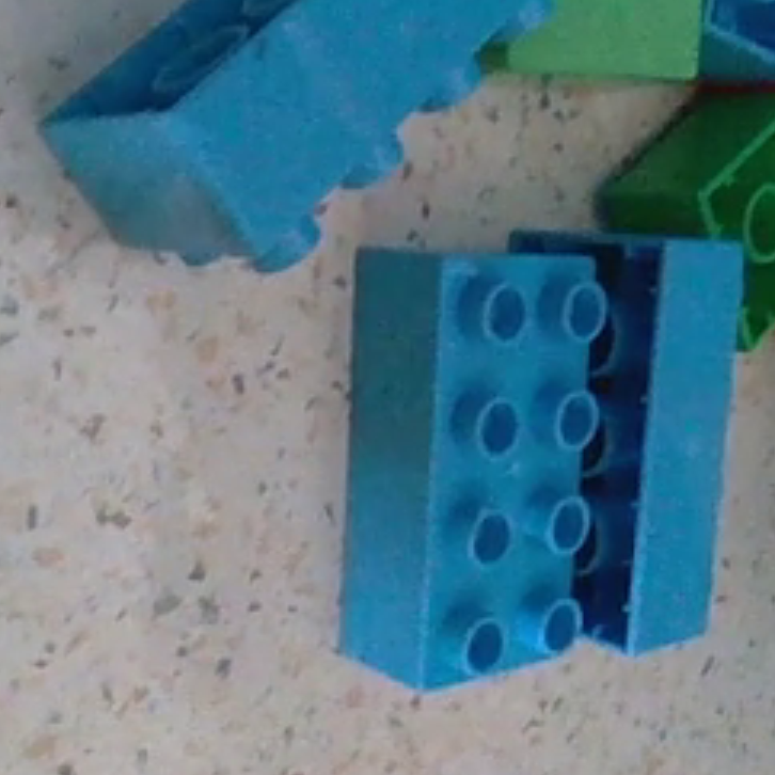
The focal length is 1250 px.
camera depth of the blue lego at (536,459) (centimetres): 18
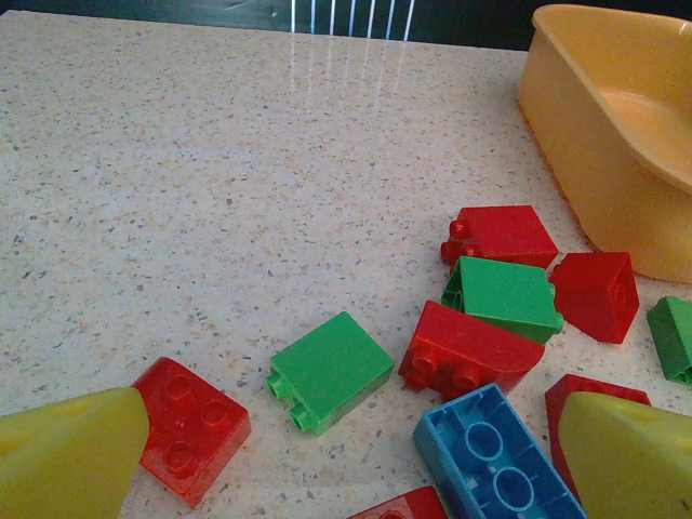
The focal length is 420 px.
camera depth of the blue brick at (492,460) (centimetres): 14
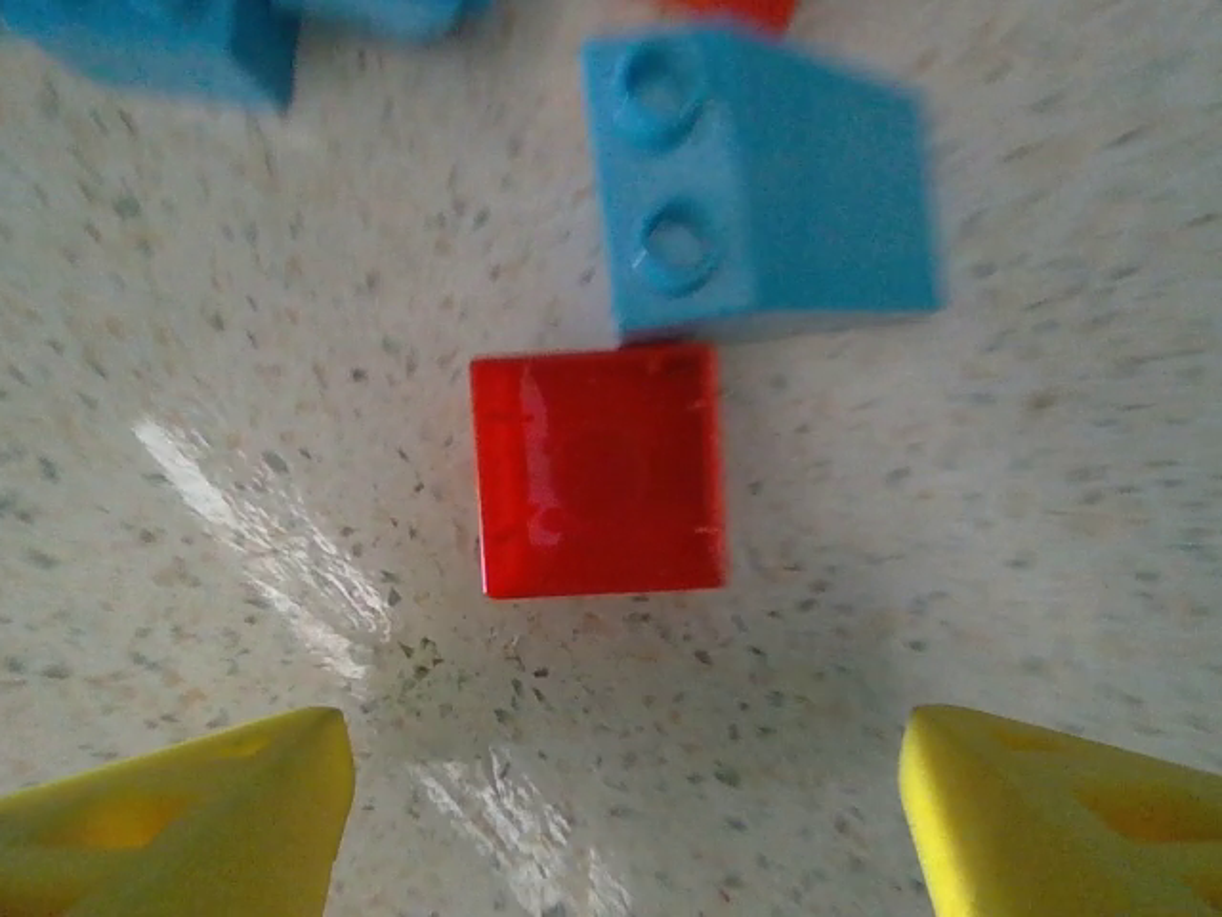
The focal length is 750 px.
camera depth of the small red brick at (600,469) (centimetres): 10
